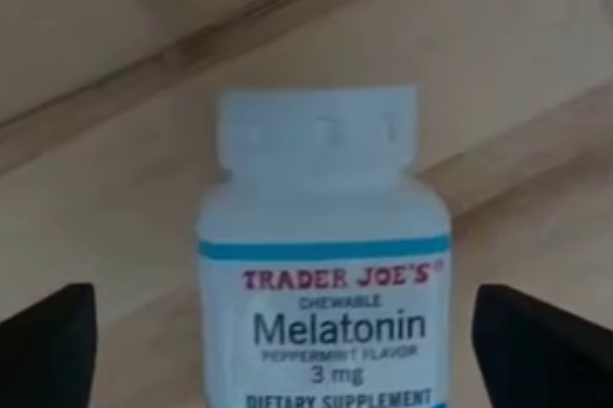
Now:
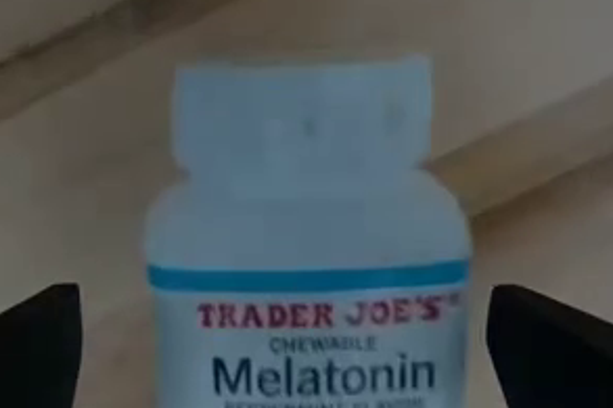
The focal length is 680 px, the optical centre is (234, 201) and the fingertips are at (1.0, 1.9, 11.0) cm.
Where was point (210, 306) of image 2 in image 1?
[253, 272]
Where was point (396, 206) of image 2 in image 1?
[393, 196]
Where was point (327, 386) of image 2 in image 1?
[342, 335]
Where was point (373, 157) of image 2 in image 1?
[376, 162]
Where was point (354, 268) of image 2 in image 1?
[362, 241]
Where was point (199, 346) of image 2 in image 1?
[244, 304]
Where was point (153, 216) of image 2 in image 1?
[206, 204]
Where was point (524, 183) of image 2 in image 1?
[490, 190]
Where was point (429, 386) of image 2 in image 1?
[421, 335]
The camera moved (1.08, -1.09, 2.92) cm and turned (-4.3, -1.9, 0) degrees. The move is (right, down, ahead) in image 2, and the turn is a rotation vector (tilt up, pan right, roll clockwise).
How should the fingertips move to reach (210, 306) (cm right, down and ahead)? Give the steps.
In image 1: (253, 272)
Lens distortion: small
With the camera's turn undone = (253, 272) rotated by (4.3, 1.9, 0) degrees = (275, 221)
Parallax in y = 221 - 306 = -85 px
Pixels from centre = 221 - 201 = 20 px
Depth = (focal length * move down - pixels from centre * move ahead) / parallax = (680 * (-1.09) - 20 * 2.92) / (-85) = (-741.2 - 58.4) / (-85) = -799.6 / (-85) = 9.4 cm
Right of the camera = (x - centre x) * depth / focal length = (210 - 234) * 9.4 / 680 = -0.3 cm
Down from the camera = (y - centre y) * depth / focal length = (306 - 201) * 9.4 / 680 = 1.5 cm
Offset = (right, down, depth) - fingertips = (-0.3, 1.5, 9.4) - (1.0, 1.9, 11.0) = (-1.3, -0.4, -1.6) cm
Between the fingers? yes
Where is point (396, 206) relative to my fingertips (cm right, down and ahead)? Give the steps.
In image 1: (393, 196)
Lens distortion: small
With the camera's turn undone = (393, 196) rotated by (4.3, 1.9, 0) degrees = (418, 145)
Parallax in y = 145 - 206 = -61 px
Pixels from centre = 145 - 201 = -56 px
Depth = (focal length * move down - pixels from centre * move ahead) / parallax = (680 * (-1.09) - (-56) * 2.92) / (-61) = (-741.2 - (-163.52)) / (-61) = -577.68 / (-61) = 9.5 cm
Right of the camera = (x - centre x) * depth / focal length = (396 - 234) * 9.5 / 680 = 2.3 cm
Down from the camera = (y - centre y) * depth / focal length = (206 - 201) * 9.5 / 680 = 0.1 cm
Offset = (right, down, depth) - fingertips = (2.3, 0.1, 9.5) - (1.0, 1.9, 11.0) = (1.3, -1.8, -1.5) cm
Between the fingers? no
